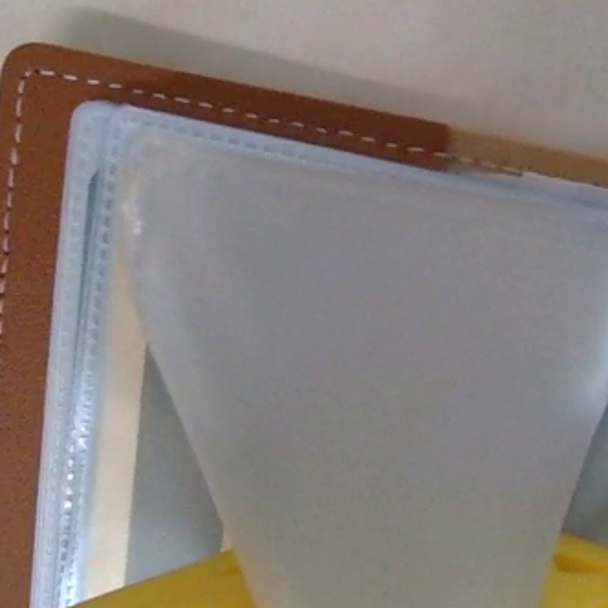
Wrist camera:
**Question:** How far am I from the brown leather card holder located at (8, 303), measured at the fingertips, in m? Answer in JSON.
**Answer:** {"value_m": 0.064}

